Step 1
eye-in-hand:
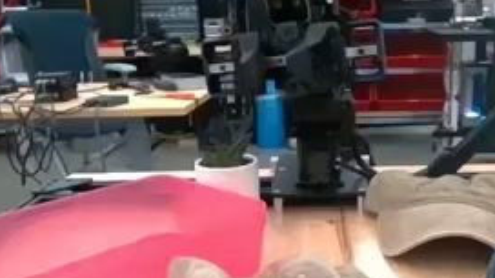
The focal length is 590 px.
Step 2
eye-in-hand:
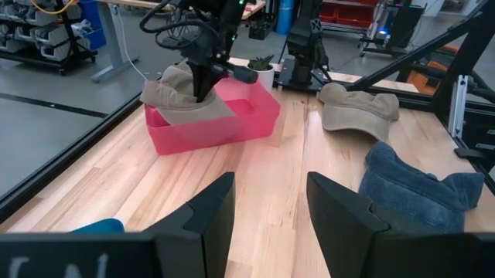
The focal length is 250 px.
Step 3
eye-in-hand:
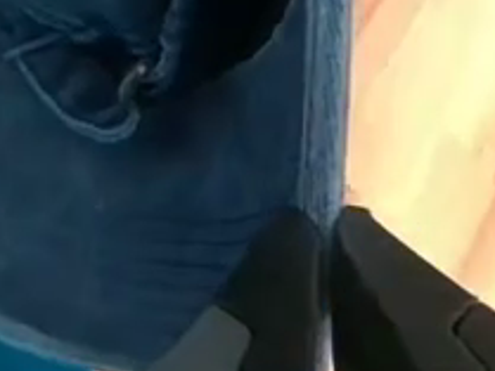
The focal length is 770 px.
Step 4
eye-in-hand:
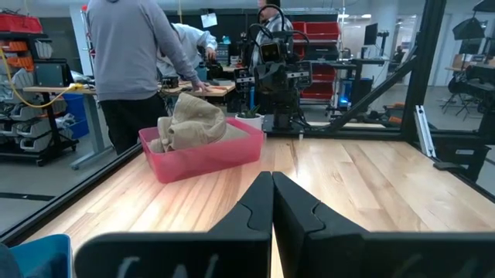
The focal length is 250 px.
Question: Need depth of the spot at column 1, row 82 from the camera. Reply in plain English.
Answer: Somewhere near 7.5 ft.

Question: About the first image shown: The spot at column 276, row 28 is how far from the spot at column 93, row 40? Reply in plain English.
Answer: roughly 10.2 ft

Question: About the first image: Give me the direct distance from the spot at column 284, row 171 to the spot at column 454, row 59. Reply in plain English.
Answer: 12.0 ft or so.

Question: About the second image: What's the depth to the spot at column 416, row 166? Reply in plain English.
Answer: It's roughly 1.6 ft from the lens.

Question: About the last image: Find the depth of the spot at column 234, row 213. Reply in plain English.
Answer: That's 0.2 ft.

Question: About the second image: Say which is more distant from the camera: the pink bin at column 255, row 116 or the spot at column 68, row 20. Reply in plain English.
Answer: The spot at column 68, row 20 sits farther back.

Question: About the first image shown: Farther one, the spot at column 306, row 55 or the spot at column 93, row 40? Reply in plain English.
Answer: I'd go with the spot at column 93, row 40.

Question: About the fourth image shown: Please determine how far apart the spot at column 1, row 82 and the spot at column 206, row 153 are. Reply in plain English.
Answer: Roughly 9.4 ft in a straight line.

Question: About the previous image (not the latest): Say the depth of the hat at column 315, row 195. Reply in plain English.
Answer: I'd say 0.3 ft.

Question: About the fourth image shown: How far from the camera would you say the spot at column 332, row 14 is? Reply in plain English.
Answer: I'd estimate 13.3 ft.

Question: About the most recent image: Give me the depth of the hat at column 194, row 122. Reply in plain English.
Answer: Depth: 1.7 ft.

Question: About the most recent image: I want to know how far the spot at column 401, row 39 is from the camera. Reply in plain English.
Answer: Somewhere near 13.0 ft.

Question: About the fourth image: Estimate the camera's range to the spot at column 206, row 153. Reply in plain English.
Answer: 1.7 ft or so.

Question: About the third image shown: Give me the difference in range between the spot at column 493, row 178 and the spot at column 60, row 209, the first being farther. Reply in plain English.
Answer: by 0.8 ft

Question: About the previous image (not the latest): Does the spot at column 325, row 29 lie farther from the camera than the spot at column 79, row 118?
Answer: nope

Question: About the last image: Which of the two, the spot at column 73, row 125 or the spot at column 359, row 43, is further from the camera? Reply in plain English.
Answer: That's the spot at column 359, row 43.

